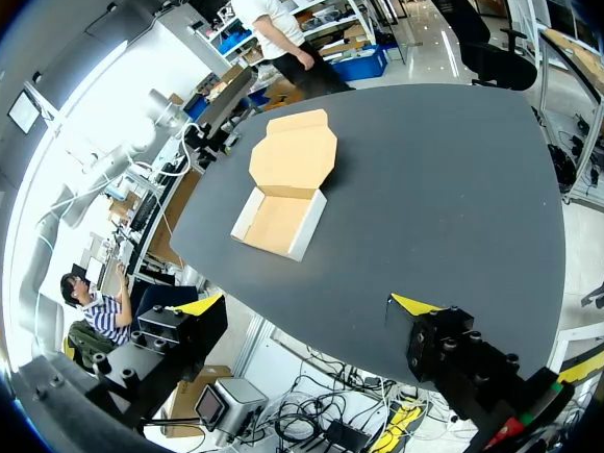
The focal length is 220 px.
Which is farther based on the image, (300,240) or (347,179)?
(347,179)

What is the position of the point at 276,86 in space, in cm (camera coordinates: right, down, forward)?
(-29.5, -154.5, 206.9)

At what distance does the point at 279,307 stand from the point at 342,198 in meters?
0.246

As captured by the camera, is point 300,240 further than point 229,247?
No

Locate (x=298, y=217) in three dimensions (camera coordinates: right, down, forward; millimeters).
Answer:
(-8, -20, 470)

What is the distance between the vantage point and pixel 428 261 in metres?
0.287

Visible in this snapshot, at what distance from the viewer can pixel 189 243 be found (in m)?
0.699

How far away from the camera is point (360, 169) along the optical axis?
1.442 feet

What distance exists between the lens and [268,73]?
110.52 inches

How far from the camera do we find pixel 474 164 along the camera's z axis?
0.299m

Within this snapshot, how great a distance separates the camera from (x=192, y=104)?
191.4 centimetres

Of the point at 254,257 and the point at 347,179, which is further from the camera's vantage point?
the point at 254,257

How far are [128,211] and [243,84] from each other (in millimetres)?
1920

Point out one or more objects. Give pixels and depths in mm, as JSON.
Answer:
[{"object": "box", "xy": [285, 187], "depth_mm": 487}]

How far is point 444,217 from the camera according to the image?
30.1 cm

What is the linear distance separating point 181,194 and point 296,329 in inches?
61.88

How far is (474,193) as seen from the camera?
11.13 inches
